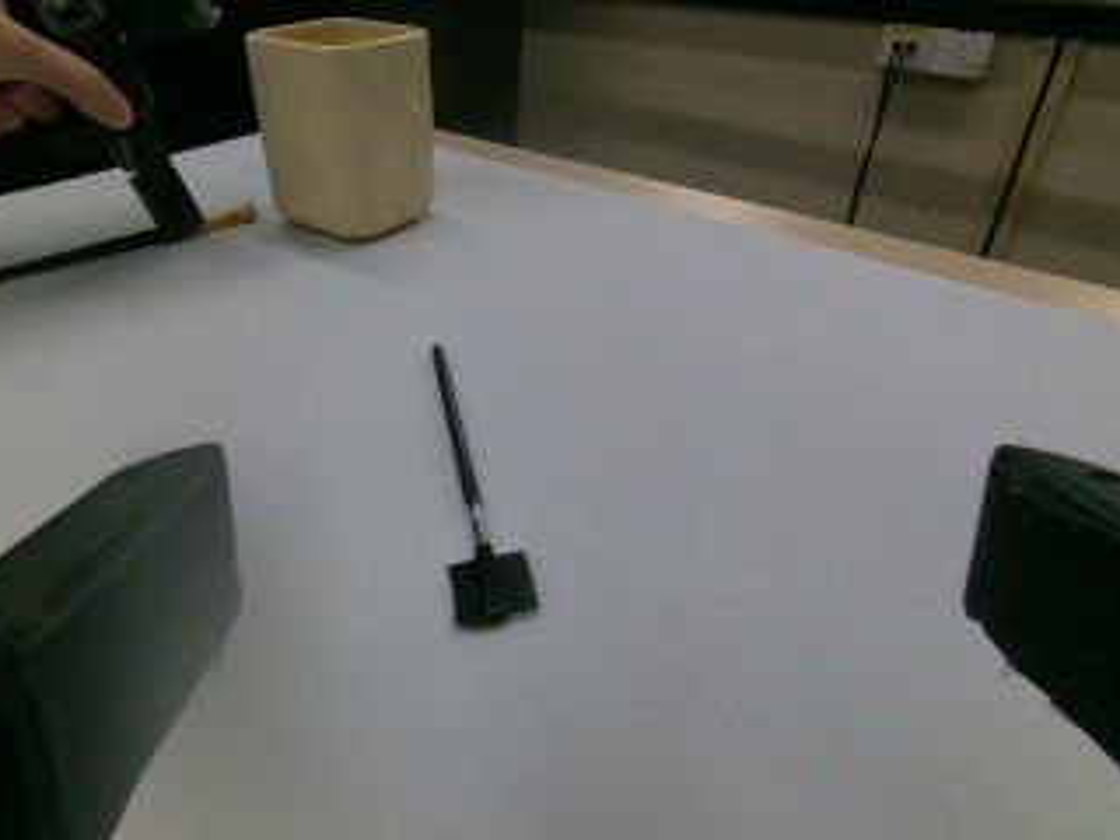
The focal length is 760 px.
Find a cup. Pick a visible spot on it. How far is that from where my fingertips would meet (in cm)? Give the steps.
Where the fingertips would meet: pixel (590, 462), depth ≈ 11.2 cm
Cup: pixel (337, 71), depth ≈ 39.7 cm
Forward = object depth - fingertip depth = 39.7 - 11.2 = 28.5 cm
Right of the fingertips ≈ -11.0 cm
Down from the fingertips ≈ -18.8 cm
Distance = √(forward² + right² + down²) = √(28.5² + (-11.0)² + (-18.8)²) = 35.9 cm
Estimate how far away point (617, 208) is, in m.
0.51
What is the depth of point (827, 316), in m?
0.38
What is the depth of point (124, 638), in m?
0.07
